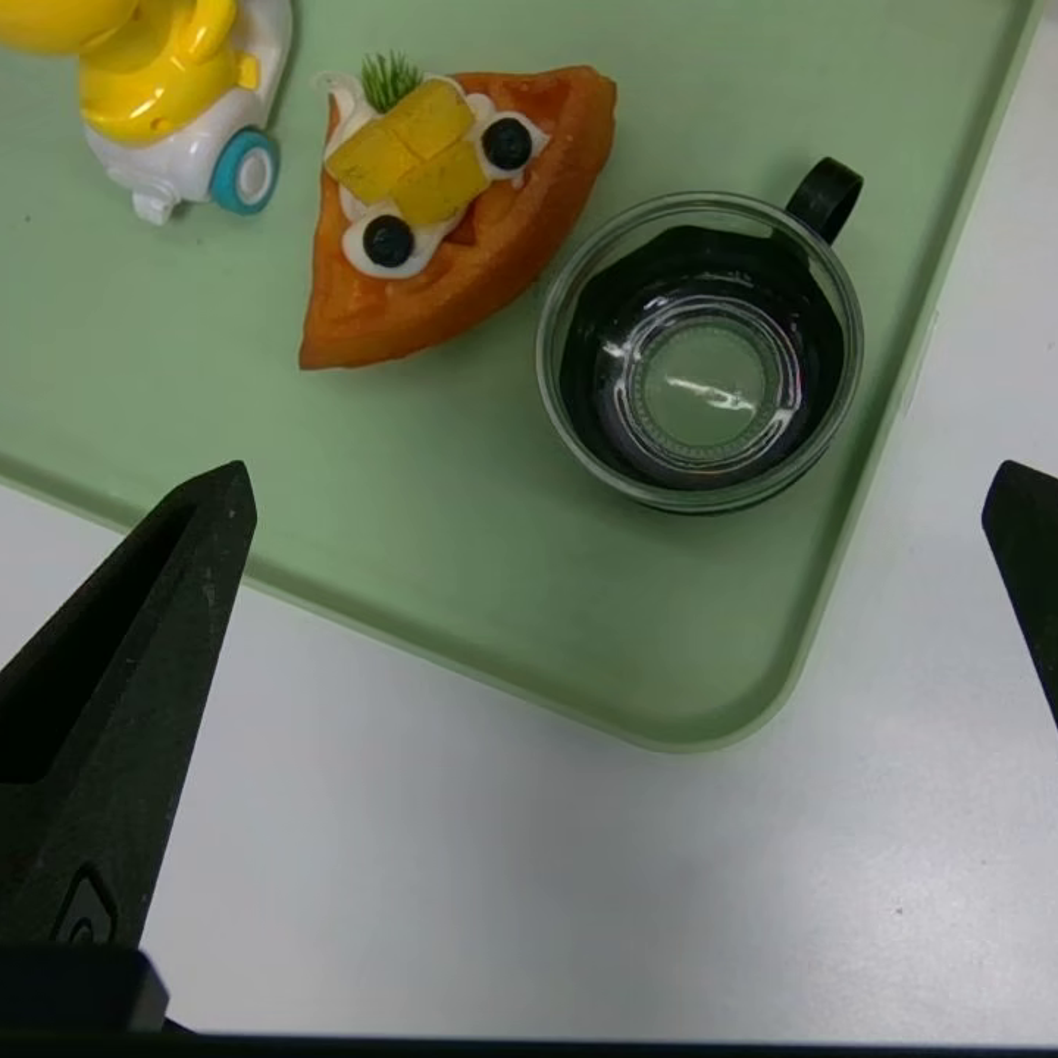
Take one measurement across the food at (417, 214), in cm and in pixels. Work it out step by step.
Physical size ≈ 6.9 cm
Opposite edges: (321, 204), (569, 231)
Size in the image = √((569 − 321)² + (231 − 204)²) = 249 px
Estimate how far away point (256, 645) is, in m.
0.303
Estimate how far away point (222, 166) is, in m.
0.287
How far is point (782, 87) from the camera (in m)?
0.274
